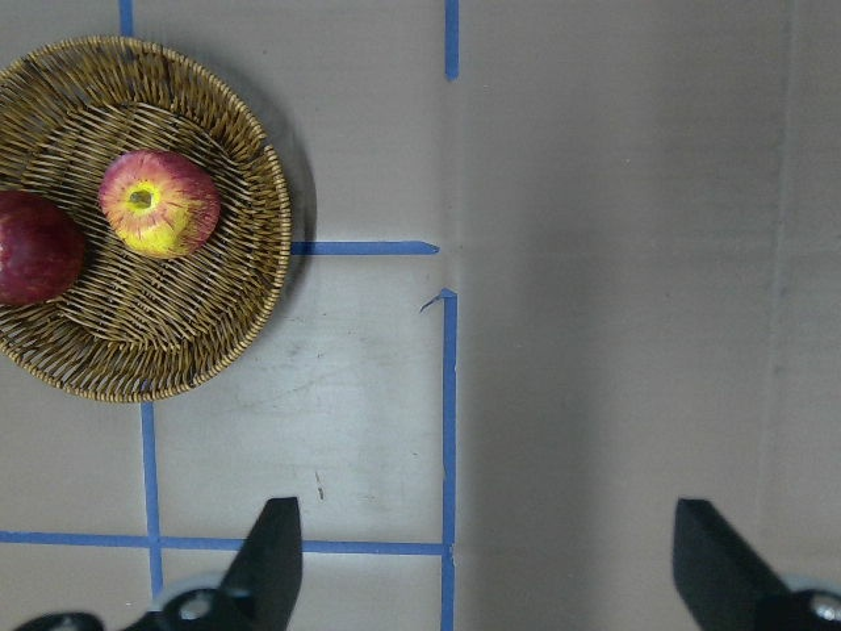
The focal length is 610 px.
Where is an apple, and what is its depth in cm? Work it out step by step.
Pixel: (159, 200)
Opposite edges: (122, 238), (194, 166)
Size in the image = √((194 - 122)² + (238 - 166)²) = 102 px
Actual size ≈ 6.7 cm
Depth = focal length × actual size / size in the image = 610 × 6.7 / 102 = 40.1 cm
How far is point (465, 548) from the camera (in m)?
0.483
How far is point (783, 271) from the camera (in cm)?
44.3
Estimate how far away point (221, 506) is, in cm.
48.7
